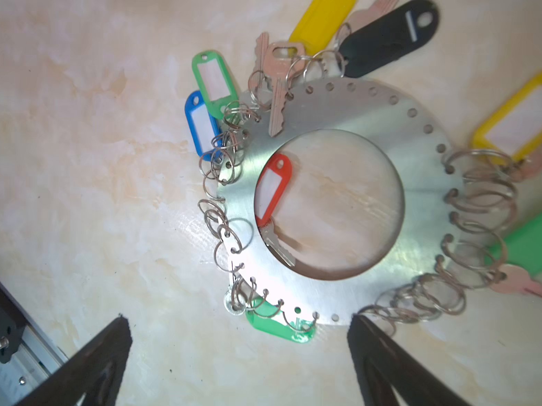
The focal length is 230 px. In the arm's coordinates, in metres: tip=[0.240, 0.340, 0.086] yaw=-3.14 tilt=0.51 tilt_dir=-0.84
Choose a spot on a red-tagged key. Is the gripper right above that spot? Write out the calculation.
Red-tagged key: at (278, 171)
Spot straight below the gripper: (271, 268)
Offset right in the picture: about 0.004 m
Offset up in the picture: about 0.061 m
Picture right, in the arm's axes = (cos(yaw), sin(yaw)) = (cos(-3.14), sin(-3.14)) = (-1.000, -0.002)
Picture up, in the arm's axes = (-sin(yaw), cos(yaw)) = (0.002, -1.000)
Move = offset right * picture right + offset up * picture up = 0.004 * (-1.000, -0.002) + 0.061 * (0.002, -1.000) = (-0.004, -0.061) m
Goal = tip + move = (0.240, 0.340) + (-0.004, -0.061) = (0.236, 0.279) m
Distance to move = sqrt((-0.004)^2 + (-0.061)^2) = 0.061 m
Lined up (within 0.02 m)? 0.061 >= 0.02, so no
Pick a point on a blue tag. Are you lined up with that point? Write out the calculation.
Blue tag: at (204, 128)
Spot straight below the gripper: (271, 268)
Offset right in the picture: about -0.049 m
Offset up in the picture: about 0.090 m
Picture right, in the arm's axes = (cos(yaw), sin(yaw)) = (cos(-3.14), sin(-3.14)) = (-1.000, -0.002)
Picture up, in the arm's axes = (-sin(yaw), cos(yaw)) = (0.002, -1.000)
Move = offset right * picture right + offset up * picture up = -0.049 * (-1.000, -0.002) + 0.090 * (0.002, -1.000) = (0.049, -0.090) m
Goal = tip + move = (0.240, 0.340) + (0.049, -0.090) = (0.289, 0.250) m
Distance to move = sqrt(0.049^2 + (-0.090)^2) = 0.102 m
Lined up (within 0.02 m)? 0.102 >= 0.02, so no
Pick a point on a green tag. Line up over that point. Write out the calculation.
Green tag: at (209, 66)
Spot straight below the gripper: (271, 268)
Offset right in the picture: about -0.044 m
Offset up in the picture: about 0.127 m
Picture right, in the arm's axes = (cos(yaw), sin(yaw)) = (cos(-3.14), sin(-3.14)) = (-1.000, -0.002)
Picture up, in the arm's axes = (-sin(yaw), cos(yaw)) = (0.002, -1.000)
Move = offset right * picture right + offset up * picture up = -0.044 * (-1.000, -0.002) + 0.127 * (0.002, -1.000) = (0.044, -0.127) m
Goal = tip + move = (0.240, 0.340) + (0.044, -0.127) = (0.284, 0.213) m
Distance to move = sqrt(0.044^2 + (-0.127)^2) = 0.134 m
Lined up before moving (within 0.02 m)? 0.134 >= 0.02, so no
